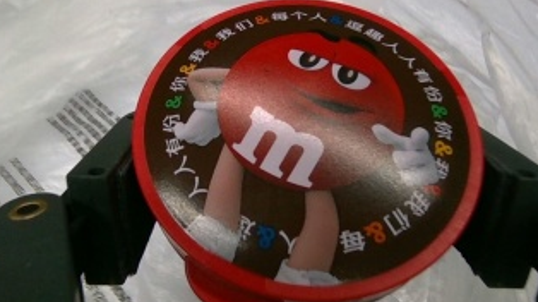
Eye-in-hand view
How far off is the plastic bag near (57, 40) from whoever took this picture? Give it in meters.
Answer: 0.184 meters or so.
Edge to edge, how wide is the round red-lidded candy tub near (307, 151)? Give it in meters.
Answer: Around 0.067 meters across.
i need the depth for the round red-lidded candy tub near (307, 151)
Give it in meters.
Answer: Estimated at 0.071 meters.
